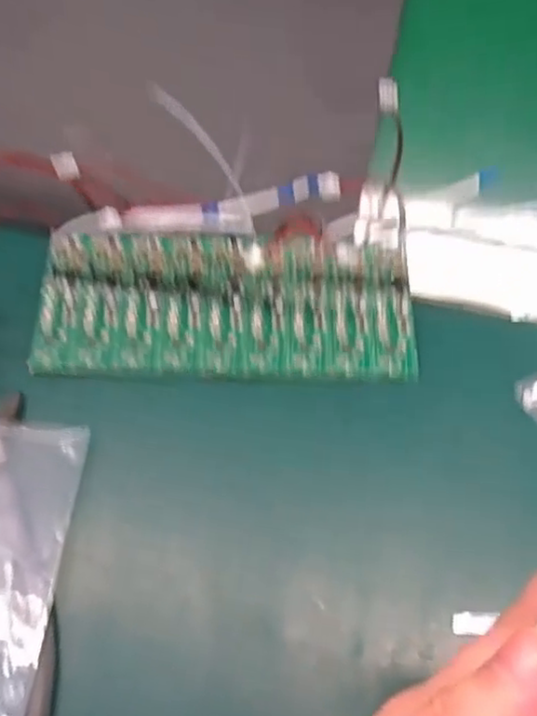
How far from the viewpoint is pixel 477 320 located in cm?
36.9

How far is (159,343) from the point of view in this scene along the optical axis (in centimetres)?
35.3

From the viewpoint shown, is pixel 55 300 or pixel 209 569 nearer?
pixel 209 569

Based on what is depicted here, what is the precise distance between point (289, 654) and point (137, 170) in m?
0.46

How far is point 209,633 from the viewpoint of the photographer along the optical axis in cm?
28.7

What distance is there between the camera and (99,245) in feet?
1.20

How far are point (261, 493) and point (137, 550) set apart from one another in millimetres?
60

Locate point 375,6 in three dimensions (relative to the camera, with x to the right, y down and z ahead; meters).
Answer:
(0.111, -0.364, 0.709)

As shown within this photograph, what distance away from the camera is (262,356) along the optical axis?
1.151 feet

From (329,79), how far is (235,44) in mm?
108

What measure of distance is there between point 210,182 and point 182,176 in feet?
0.10

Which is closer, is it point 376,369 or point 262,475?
point 262,475

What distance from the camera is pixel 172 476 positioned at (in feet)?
1.02

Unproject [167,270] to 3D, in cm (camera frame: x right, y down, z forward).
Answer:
(-5.4, -4.7, 36.5)

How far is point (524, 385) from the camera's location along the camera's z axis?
0.35m

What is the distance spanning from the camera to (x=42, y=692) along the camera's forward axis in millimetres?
266

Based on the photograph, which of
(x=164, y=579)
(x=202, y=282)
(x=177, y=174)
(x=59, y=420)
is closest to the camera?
(x=164, y=579)

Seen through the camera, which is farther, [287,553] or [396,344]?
[396,344]

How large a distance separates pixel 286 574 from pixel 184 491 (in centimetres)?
5.8

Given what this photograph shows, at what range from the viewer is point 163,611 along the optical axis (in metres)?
0.29

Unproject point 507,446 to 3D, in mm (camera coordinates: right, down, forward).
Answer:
(116, 43, 334)

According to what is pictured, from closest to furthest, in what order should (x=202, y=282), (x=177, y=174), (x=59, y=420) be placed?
(x=59, y=420) → (x=202, y=282) → (x=177, y=174)

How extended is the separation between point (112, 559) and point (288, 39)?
0.57 m
